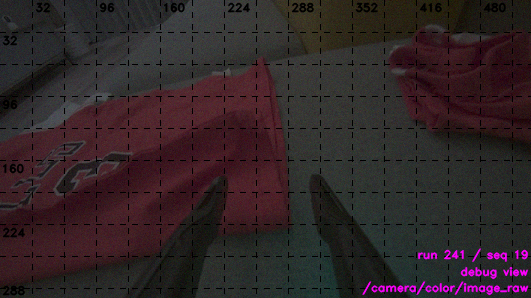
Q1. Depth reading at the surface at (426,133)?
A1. ~15.9 centimetres

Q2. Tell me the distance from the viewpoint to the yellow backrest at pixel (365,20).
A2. ~39.6 centimetres

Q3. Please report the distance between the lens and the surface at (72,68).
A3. ~221.7 centimetres

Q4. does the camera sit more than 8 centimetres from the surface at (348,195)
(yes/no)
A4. yes

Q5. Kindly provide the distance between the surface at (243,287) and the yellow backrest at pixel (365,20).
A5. ~50.0 centimetres

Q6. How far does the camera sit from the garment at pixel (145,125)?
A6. ~22.8 centimetres

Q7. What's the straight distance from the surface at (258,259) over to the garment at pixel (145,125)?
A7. ~19.8 centimetres

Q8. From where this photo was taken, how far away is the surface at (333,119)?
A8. ~18.5 centimetres

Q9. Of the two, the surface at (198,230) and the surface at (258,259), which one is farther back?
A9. the surface at (258,259)

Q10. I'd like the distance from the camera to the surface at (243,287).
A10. ~11.3 centimetres

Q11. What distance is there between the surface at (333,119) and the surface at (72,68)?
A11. ~321.9 centimetres

